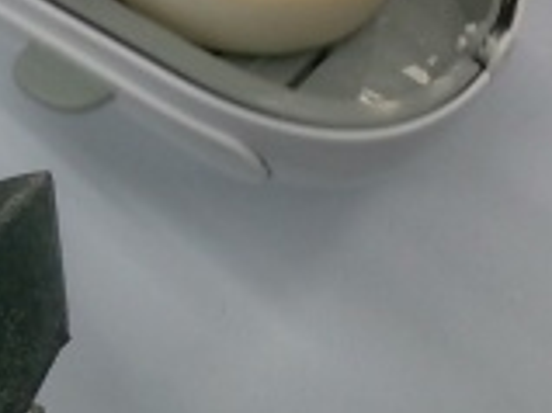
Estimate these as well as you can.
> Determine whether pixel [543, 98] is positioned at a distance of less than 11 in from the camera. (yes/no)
Yes
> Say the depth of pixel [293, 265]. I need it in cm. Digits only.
18.0
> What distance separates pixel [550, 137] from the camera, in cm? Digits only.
17.8
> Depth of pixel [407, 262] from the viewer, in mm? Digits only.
176
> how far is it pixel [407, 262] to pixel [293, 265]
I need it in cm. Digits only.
2.7
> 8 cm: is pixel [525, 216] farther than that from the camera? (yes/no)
Yes
